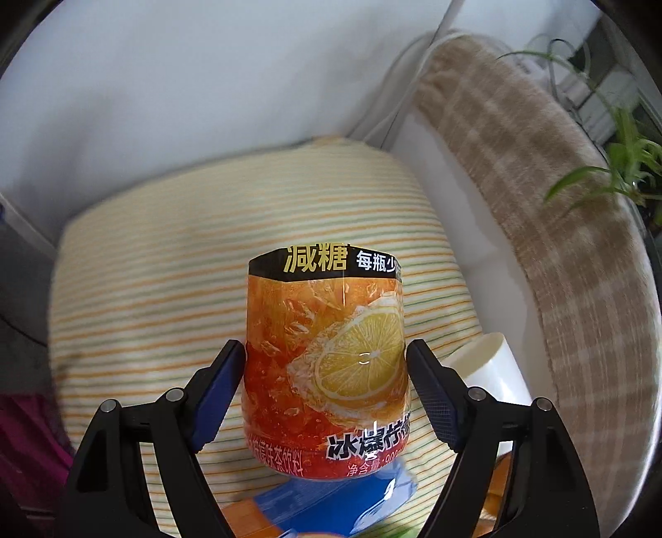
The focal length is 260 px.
What's the range from the camera to pixel (528, 301)?
about 18.8 cm

Need depth of pixel (241, 327) from the camera.
about 18.3 cm

distance from camera to pixel (369, 403)?
about 7.7 cm

Which of pixel (239, 483) and pixel (395, 429) is the camera farther from?
pixel (239, 483)

How far is it from pixel (528, 301) over to pixel (241, 327)?
about 25.9 cm

Please report the distance between the lens and pixel (382, 376).
about 8.2 cm

Let me know the depth of pixel (342, 392).
about 7.6 cm

